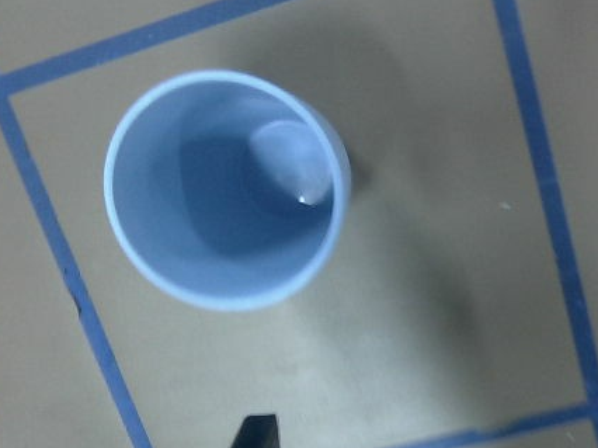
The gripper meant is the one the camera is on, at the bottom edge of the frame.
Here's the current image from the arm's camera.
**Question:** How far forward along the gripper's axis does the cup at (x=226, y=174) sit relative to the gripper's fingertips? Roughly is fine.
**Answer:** Approx. 6 in

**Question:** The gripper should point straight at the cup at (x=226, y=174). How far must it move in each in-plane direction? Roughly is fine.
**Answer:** 4 in to the left, 2 in up

